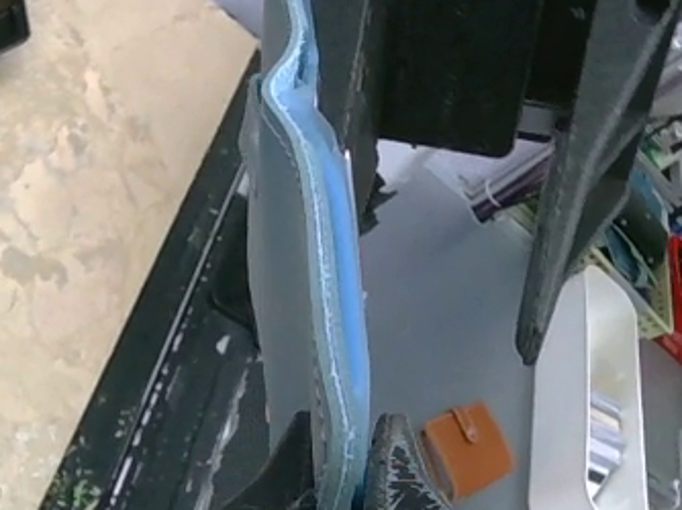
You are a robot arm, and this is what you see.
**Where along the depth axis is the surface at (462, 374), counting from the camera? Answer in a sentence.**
The distance between the lens and the surface at (462, 374) is 32.6 inches.

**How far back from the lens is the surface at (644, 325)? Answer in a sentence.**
The z-distance from the camera to the surface at (644, 325) is 40.3 inches.

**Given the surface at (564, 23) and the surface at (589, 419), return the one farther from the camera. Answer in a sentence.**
Comparing the surface at (589, 419) and the surface at (564, 23), the more distant object is the surface at (589, 419).

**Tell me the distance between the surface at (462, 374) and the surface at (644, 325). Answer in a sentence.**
Measured point to point, the surface at (462, 374) and the surface at (644, 325) are 13.4 inches apart.

